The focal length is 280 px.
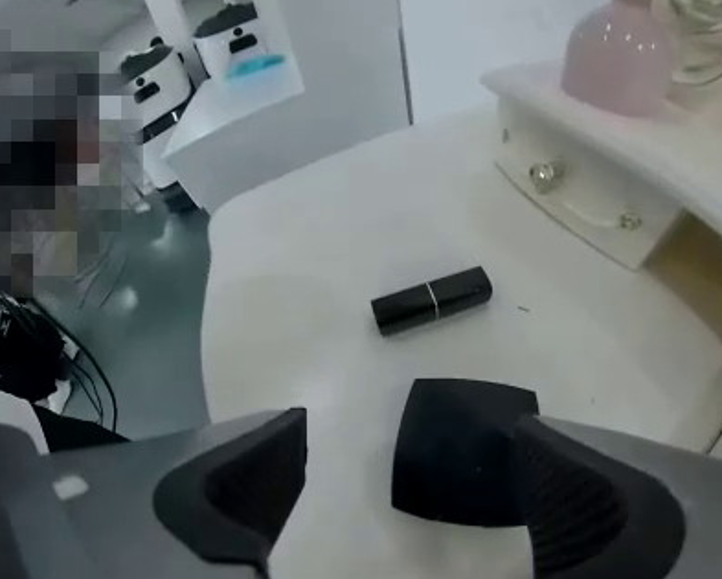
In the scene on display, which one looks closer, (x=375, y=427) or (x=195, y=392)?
(x=375, y=427)

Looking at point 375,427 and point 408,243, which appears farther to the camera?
point 408,243

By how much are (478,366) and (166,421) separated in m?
1.61

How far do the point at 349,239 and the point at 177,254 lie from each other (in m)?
2.09

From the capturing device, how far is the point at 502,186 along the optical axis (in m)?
0.23

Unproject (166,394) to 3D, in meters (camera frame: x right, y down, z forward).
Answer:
(-1.018, 0.535, 1.283)

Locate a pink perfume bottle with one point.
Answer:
(623,48)

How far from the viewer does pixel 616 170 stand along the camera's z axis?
11.7 cm

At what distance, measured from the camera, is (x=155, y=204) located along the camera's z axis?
243.9cm

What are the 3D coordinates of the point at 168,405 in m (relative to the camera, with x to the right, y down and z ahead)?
(-0.990, 0.579, 1.249)

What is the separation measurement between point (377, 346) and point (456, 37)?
1.725 feet

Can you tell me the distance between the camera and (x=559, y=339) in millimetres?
143

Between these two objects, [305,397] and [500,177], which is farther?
[500,177]

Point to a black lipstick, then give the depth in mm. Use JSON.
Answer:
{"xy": [430, 302], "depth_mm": 162}

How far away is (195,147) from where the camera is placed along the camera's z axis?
0.56m

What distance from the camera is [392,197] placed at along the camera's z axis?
0.25 metres

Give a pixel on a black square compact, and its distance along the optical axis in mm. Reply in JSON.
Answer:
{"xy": [456, 462], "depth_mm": 108}

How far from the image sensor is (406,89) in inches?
23.95

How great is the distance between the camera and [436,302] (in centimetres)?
16.1

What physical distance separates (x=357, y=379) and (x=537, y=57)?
422mm
